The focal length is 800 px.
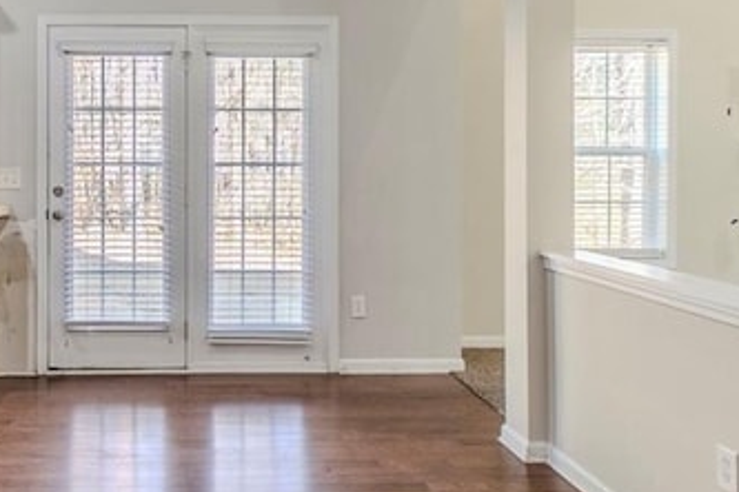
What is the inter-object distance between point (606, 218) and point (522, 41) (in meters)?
2.57

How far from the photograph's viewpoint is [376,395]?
4.38 metres

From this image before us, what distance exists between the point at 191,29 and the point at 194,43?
0.26 feet

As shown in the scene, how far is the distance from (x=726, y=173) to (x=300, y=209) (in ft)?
9.60

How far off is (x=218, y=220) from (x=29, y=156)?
1.16 m

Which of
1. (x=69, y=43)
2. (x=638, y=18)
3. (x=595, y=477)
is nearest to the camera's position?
(x=595, y=477)

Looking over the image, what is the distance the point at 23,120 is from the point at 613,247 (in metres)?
3.92

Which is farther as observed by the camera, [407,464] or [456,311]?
[456,311]

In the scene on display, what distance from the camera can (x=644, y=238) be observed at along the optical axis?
18.8 ft

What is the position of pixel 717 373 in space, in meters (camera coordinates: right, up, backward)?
(0.96, -0.35, -2.49)

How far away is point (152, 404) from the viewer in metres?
4.00

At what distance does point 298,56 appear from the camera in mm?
4570

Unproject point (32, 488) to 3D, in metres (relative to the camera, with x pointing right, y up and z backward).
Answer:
(-1.28, -0.92, -2.93)

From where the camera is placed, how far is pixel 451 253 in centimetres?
488

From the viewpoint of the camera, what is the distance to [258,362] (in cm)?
468

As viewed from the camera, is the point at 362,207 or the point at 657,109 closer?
the point at 362,207

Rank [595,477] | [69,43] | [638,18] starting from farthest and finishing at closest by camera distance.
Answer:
[638,18] → [69,43] → [595,477]

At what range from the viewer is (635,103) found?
18.4 ft

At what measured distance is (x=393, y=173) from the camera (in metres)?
4.76

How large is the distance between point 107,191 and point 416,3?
2.12 m

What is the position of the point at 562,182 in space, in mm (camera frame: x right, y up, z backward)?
(779, 271, -3470)

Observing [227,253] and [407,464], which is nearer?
[407,464]

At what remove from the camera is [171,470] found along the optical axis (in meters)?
3.18
